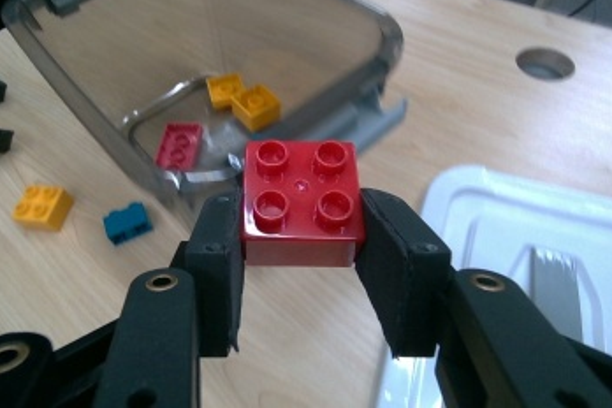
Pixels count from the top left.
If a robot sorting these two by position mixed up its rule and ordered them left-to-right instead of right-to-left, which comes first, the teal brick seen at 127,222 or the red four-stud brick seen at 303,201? The teal brick.
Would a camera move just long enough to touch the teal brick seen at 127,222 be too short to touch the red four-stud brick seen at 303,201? No.
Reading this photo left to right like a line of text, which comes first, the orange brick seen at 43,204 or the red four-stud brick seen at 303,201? The orange brick.
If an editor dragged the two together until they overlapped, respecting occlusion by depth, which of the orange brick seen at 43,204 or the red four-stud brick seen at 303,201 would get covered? The orange brick.
